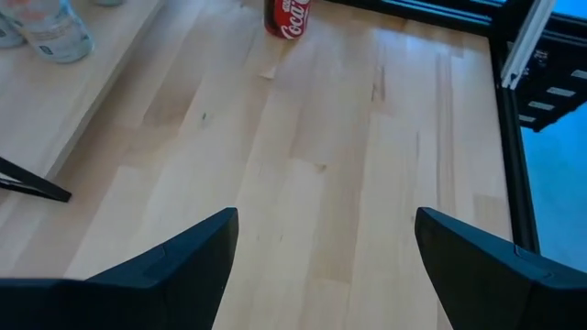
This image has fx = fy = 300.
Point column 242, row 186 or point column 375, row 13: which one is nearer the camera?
point column 242, row 186
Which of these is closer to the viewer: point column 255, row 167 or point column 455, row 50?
point column 255, row 167
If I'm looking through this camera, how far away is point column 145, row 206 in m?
approx. 0.323 metres
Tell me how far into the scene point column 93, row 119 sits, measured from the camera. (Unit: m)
approx. 0.360 metres
